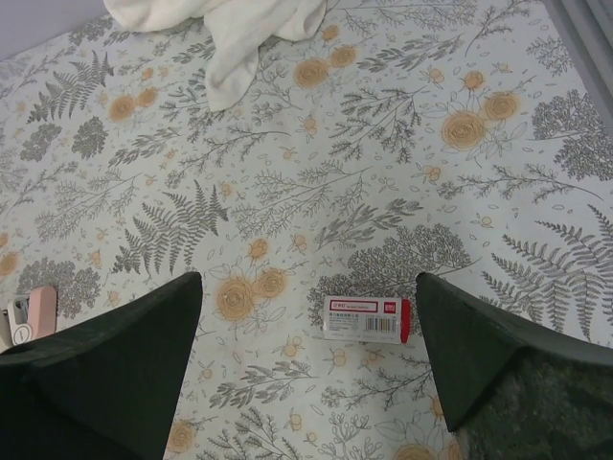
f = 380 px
**What distance separates the box at pixel <367, 318> from the camera?**
About 322 mm

**How far from the spot at pixel <21, 292> is the box at pixel <367, 318>?**
About 434 mm

**Looking at this photo, what's the depth of the spot at pixel <21, 292>?**
About 464 mm

**What's the distance to the spot at pixel <488, 331> from the camera position?**
About 88 mm

**Please verify whether the lens is less than 580 mm from the spot at pixel <477, 34>. Yes or no?**
Yes

**Of the spot at pixel <499, 436> and the spot at pixel <383, 317>, which lies nearer to the camera?**
The spot at pixel <499, 436>

